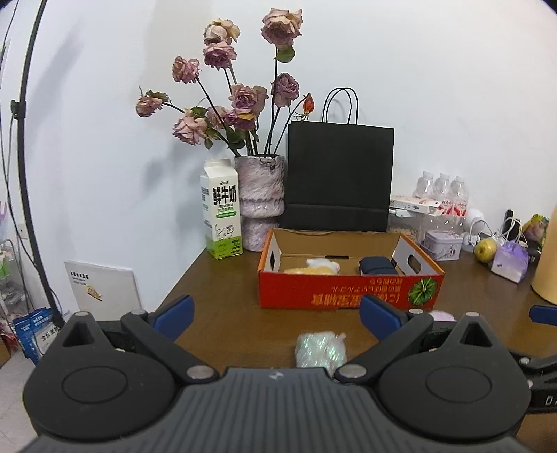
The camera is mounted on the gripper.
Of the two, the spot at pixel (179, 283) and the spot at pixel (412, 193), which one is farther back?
Looks like the spot at pixel (412, 193).

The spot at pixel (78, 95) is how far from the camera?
The spot at pixel (78, 95) sits about 64.7 centimetres away.

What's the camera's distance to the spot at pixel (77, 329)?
Estimated at 7.1 centimetres.

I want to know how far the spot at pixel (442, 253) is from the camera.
It's roughly 59.3 centimetres from the lens.

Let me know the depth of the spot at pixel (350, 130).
The depth is 55.7 centimetres.

